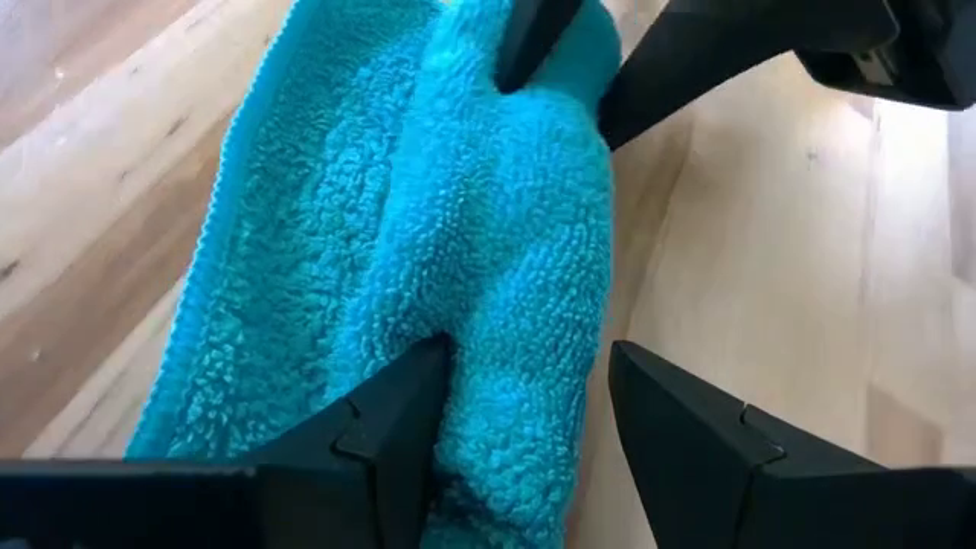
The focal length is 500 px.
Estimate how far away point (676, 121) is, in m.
0.16
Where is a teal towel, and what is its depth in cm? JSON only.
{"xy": [407, 223], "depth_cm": 10.5}
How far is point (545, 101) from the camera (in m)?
0.12
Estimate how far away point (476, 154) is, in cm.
11.2
